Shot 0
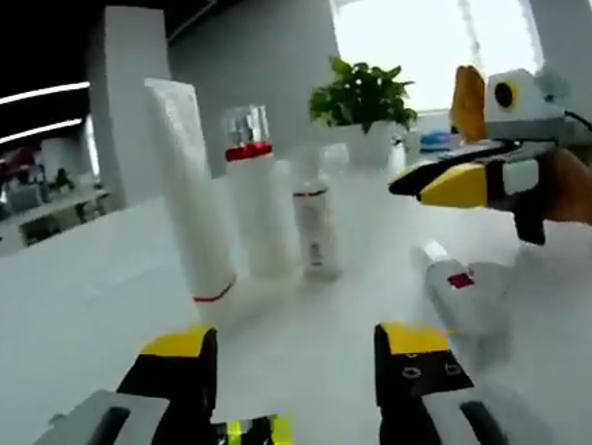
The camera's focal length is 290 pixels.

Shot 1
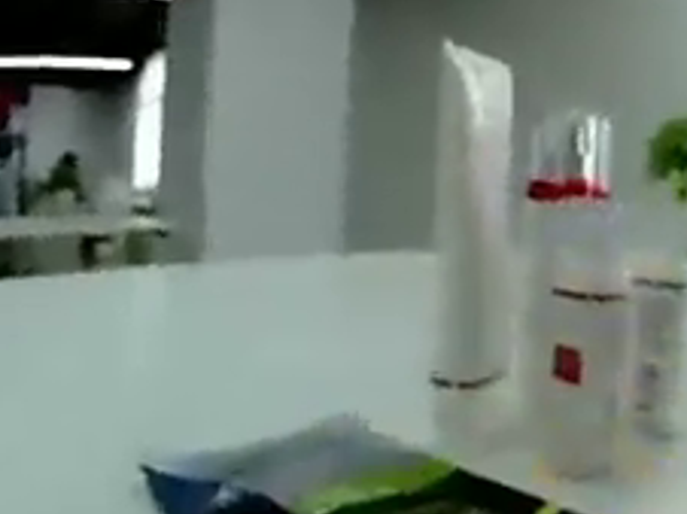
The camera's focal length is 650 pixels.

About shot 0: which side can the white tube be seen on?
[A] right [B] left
B
